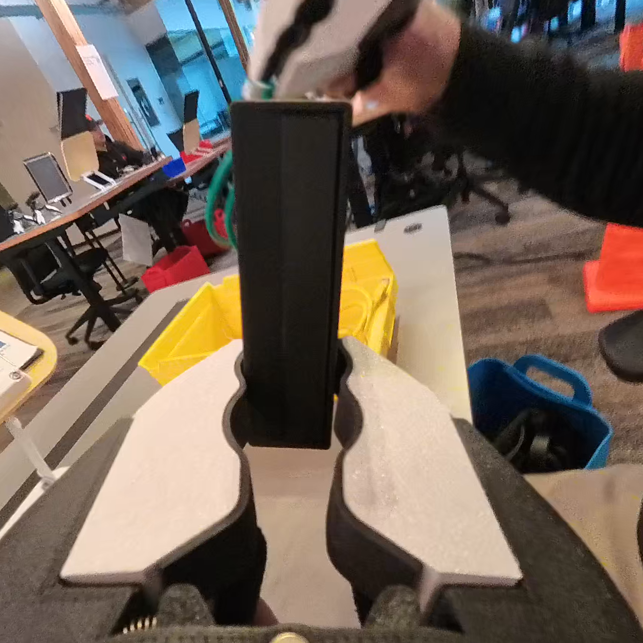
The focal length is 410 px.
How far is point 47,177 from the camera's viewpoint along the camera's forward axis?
127.08 inches

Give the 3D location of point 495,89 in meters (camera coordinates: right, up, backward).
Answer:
(0.131, 0.172, -0.354)

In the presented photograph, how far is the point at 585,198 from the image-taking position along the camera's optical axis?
1.292 feet

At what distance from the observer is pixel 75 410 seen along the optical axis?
686mm

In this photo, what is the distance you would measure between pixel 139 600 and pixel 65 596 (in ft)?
0.034

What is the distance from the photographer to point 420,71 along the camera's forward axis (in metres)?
0.336

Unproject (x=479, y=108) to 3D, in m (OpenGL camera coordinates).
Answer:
(0.121, 0.162, -0.360)

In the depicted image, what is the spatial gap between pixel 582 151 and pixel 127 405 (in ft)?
2.130

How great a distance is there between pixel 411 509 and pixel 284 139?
7.2cm

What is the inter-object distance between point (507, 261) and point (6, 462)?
2014 millimetres

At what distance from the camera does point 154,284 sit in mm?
3022

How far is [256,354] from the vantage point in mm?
101

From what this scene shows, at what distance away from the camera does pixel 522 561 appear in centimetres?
6.2

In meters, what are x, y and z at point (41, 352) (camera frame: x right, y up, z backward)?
(-0.329, -0.039, -0.458)

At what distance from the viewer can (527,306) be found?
168.5cm

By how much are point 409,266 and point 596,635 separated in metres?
0.671

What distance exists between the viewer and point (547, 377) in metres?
1.299
